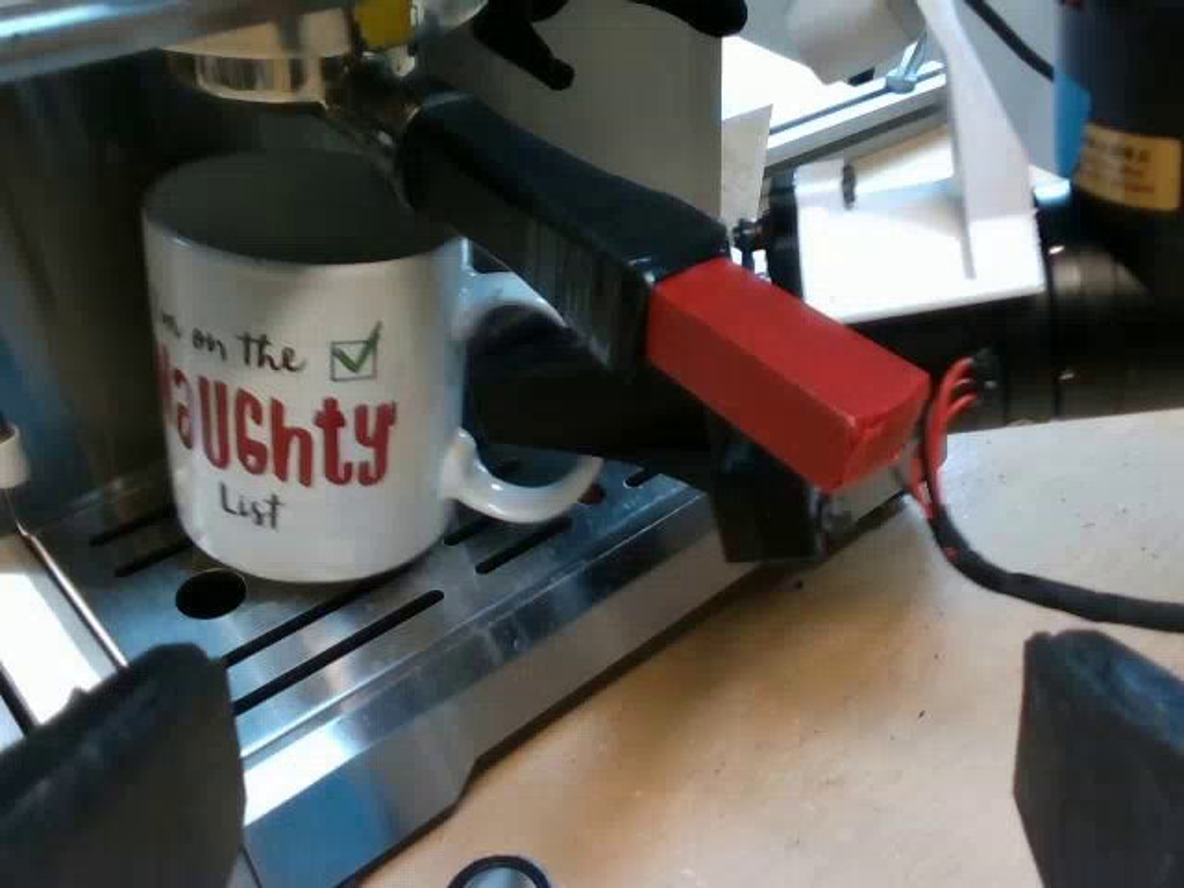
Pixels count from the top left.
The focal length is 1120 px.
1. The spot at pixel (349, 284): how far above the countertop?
~0.158 m
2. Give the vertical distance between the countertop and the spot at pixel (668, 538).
~0.052 m
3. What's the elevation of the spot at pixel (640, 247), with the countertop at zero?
~0.197 m
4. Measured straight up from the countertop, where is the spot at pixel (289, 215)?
~0.151 m
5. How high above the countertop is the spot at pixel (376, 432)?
~0.115 m
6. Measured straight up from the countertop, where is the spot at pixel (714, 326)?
~0.193 m
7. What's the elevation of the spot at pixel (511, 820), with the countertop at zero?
~0.000 m
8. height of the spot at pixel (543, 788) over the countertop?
~0.000 m
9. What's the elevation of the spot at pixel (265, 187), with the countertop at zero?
~0.155 m
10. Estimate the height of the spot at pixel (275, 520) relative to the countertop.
~0.090 m
